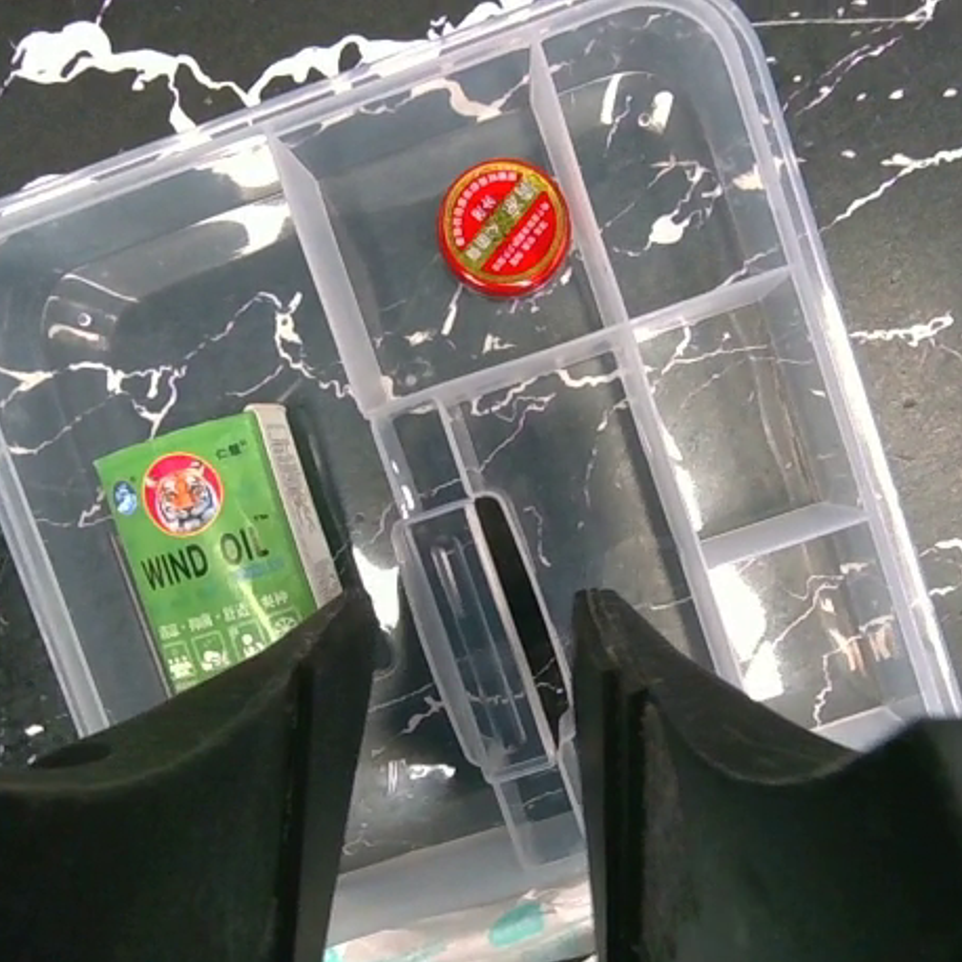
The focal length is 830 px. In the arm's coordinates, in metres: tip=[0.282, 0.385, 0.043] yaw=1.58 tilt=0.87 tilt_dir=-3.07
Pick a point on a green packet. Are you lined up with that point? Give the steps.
Green packet: at (223, 545)
Spot straight below the gripper: (480, 590)
Error right in the image ≈ -0.045 m
Error up in the image ≈ 0.010 m
Image right, in the arm's axes = (cos(yaw), sin(yaw)) = (cos(1.58), sin(1.58)) = (-0.009, 1.000)
Image up, in the arm's axes = (-sin(yaw), cos(yaw)) = (-1.000, -0.009)
Move = error right · image right + error up · image up = -0.045 · (-0.009, 1.000) + 0.010 · (-1.000, -0.009) = (-0.010, -0.045) m
Goal = tip + move = (0.282, 0.385) + (-0.010, -0.045) = (0.272, 0.340) m
Distance to move = √((-0.010)² + (-0.045)²) = 0.046 m
Lined up (within 0.02 m)? 0.046 ≥ 0.02, so no
